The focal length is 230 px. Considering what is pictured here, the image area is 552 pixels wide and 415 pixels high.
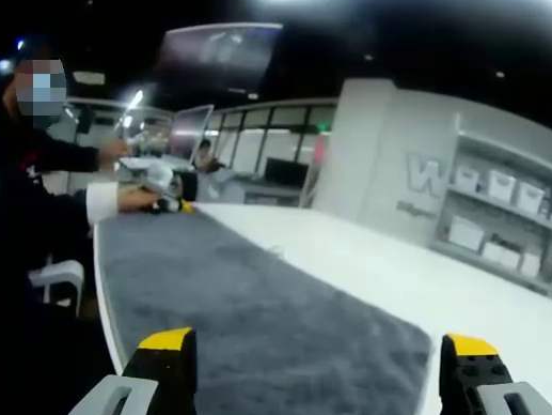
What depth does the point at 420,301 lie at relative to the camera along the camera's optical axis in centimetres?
34.8

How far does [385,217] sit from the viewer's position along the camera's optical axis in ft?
8.663

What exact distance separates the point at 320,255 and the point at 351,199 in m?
2.476

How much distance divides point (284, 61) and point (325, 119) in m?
1.339

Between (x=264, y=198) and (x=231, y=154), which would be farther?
(x=231, y=154)

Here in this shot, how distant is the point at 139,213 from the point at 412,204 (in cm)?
277.3

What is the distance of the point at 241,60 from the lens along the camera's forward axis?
748mm

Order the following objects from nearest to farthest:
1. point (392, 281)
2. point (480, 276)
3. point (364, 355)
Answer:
1. point (364, 355)
2. point (392, 281)
3. point (480, 276)

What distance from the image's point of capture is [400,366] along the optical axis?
17.2 centimetres

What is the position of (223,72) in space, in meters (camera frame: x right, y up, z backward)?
(-0.224, 0.533, -0.768)

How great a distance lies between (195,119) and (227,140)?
17.519 feet

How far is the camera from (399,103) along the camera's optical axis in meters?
2.587

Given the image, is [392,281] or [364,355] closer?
[364,355]

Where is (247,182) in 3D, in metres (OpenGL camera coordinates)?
(-0.353, 0.307, -2.746)

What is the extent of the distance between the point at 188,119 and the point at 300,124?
3.795 metres

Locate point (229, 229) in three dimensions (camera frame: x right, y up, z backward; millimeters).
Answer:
(-121, -54, -574)

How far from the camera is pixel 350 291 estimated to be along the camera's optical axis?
1.169 ft

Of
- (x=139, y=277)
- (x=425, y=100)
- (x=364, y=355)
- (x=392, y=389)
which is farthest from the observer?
(x=425, y=100)

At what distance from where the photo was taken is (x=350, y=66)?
9.558ft

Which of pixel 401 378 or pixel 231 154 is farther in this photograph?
pixel 231 154

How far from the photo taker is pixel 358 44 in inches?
89.96

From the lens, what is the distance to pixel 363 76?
2.775 m

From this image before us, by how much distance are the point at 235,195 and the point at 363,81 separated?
2397 mm
